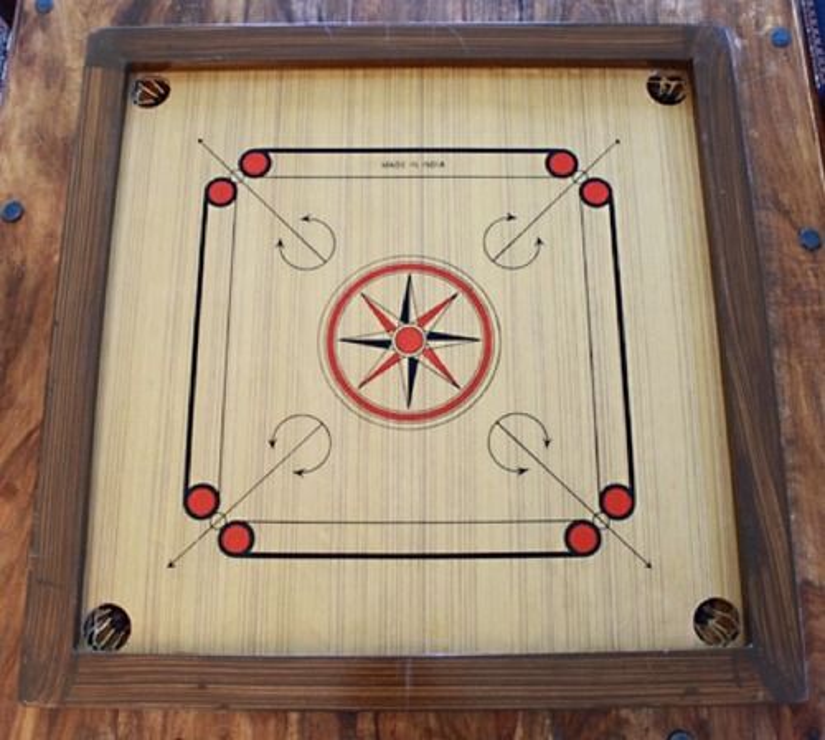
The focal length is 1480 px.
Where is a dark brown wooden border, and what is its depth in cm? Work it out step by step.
Position in the image: (410, 673)
Endpoints: (53, 388), (779, 441)
Apparent span = √((779 − 53)² + (441 − 388)²) = 728 px
Physical span ≈ 66.7 cm
Distance = focal length × physical span ÷ apparent span = 1480 × 66.7 ÷ 728 = 135.6 cm
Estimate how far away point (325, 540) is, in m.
1.358
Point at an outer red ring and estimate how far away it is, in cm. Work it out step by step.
Position in the image: (434, 410)
Endpoints: (327, 357), (494, 331)
Apparent span = √((494 − 327)² + (357 − 331)²) = 169 px
Physical span ≈ 16.0 cm
Distance = focal length × physical span ÷ apparent span = 1480 × 16.0 ÷ 169 = 140.1 cm
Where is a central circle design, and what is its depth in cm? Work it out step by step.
Position in the image: (410, 342)
Endpoints: (320, 347), (497, 337)
Apparent span = √((497 − 320)² + (347 − 337)²) = 177 px
Physical span ≈ 16.9 cm
Distance = focal length × physical span ÷ apparent span = 1480 × 16.9 ÷ 177 = 141.3 cm
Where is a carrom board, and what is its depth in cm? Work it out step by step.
Position in the image: (413, 377)
Endpoints: (56, 364), (769, 390)
Apparent span = √((769 − 56)² + (390 − 364)²) = 713 px
Physical span ≈ 67.5 cm
Distance = focal length × physical span ÷ apparent span = 1480 × 67.5 ÷ 713 = 140.1 cm
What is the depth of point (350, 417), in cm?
139.5
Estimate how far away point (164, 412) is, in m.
1.393
